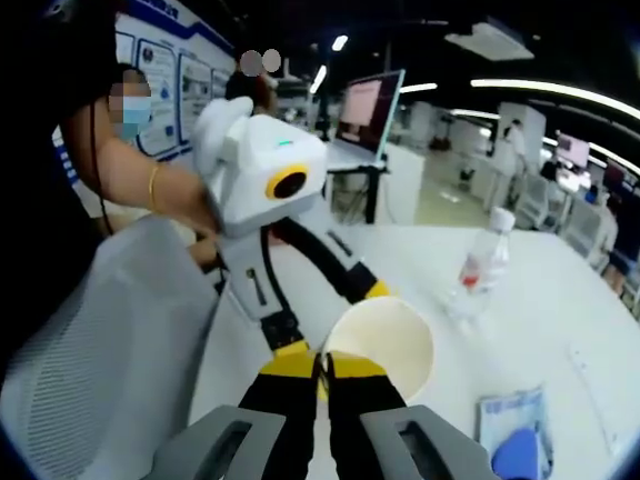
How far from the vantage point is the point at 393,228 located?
22.27 inches

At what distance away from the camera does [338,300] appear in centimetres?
34.3

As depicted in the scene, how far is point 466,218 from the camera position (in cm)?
266.5

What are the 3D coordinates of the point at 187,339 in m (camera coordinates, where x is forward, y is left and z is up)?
(0.251, 0.172, -0.127)

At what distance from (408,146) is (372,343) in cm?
524.7

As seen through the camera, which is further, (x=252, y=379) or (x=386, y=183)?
(x=386, y=183)

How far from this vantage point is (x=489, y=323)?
289 millimetres

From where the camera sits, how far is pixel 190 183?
179 mm

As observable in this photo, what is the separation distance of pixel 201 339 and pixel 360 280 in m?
0.236

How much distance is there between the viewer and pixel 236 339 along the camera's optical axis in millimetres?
269

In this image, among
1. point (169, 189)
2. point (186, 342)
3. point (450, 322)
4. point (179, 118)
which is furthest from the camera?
point (179, 118)

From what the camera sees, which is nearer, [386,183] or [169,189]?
[169,189]

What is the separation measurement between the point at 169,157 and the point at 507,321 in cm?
296.3

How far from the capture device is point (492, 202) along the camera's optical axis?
8.994ft

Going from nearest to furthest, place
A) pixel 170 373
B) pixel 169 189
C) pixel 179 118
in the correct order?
pixel 169 189 < pixel 170 373 < pixel 179 118

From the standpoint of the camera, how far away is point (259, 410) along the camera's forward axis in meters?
0.060

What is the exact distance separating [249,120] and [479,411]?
1.153 ft

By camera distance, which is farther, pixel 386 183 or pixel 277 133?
pixel 386 183

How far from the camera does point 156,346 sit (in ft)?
0.669

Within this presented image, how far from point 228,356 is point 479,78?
546.1 centimetres

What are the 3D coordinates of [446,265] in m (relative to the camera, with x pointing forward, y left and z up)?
(0.432, -0.257, -0.049)

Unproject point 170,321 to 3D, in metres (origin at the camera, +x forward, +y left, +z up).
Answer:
(0.237, 0.184, -0.099)

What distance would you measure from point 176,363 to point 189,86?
322.7 cm
